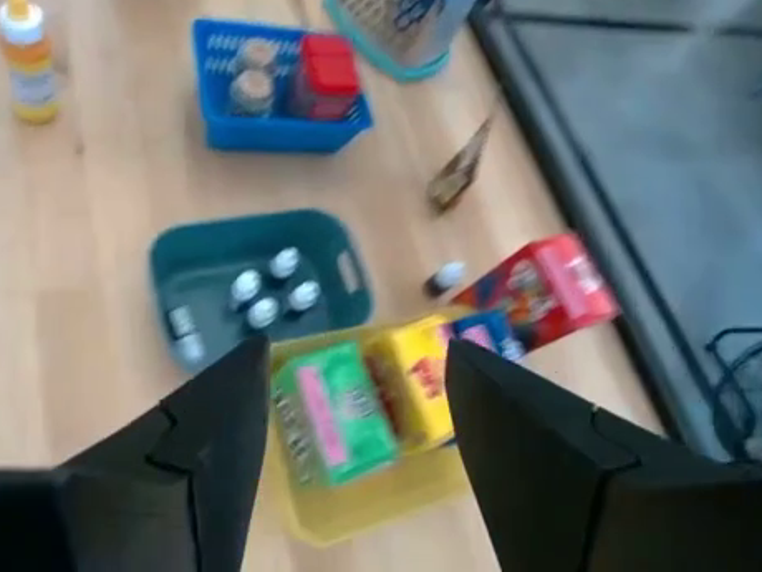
If the gripper pushed the bottle @ (20,17) sideways away from itself, which way would the bottle @ (20,17) slide, left or right, from the camera's view?
left

After exchanging the two side halves of this picture, would the right half contain the bottle @ (20,17)?
yes

